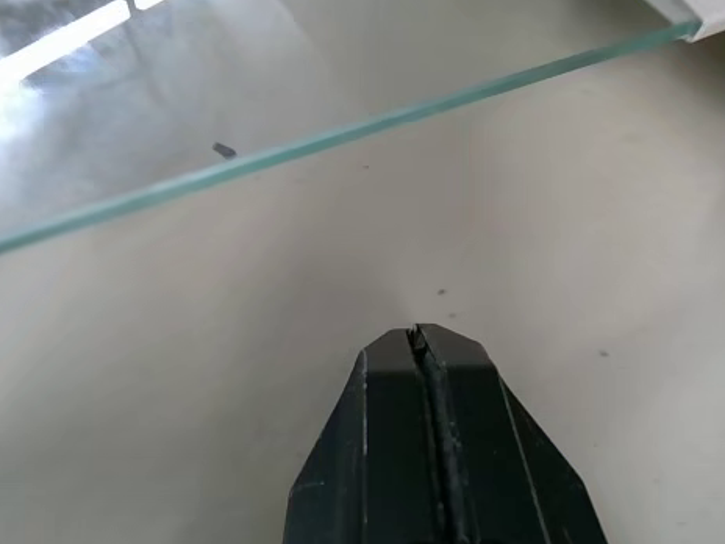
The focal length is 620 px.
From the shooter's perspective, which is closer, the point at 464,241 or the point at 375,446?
the point at 375,446

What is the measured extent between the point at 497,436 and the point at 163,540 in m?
0.055

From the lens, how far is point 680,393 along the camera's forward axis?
10.0 cm

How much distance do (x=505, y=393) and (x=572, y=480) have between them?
0.51 inches

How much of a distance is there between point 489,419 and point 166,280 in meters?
0.067

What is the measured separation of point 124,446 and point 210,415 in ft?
0.046

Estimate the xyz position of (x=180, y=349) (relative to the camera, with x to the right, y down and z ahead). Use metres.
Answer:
(-0.031, 0.013, 0.107)

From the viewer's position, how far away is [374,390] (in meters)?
0.071

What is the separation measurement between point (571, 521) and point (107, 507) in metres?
0.070

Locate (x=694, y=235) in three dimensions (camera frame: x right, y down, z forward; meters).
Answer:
(0.064, -0.007, 0.116)

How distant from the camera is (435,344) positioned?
83 mm

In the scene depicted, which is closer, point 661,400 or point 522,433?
point 522,433

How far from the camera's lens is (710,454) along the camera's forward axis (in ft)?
0.311

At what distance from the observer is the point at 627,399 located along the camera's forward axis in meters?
0.100

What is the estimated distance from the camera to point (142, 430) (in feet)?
0.327

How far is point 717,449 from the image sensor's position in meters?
0.095

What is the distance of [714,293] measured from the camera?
110mm

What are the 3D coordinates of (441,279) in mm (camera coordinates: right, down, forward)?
(14, 1, 111)

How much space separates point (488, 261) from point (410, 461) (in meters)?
0.058

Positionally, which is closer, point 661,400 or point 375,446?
point 375,446

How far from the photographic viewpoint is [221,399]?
102mm
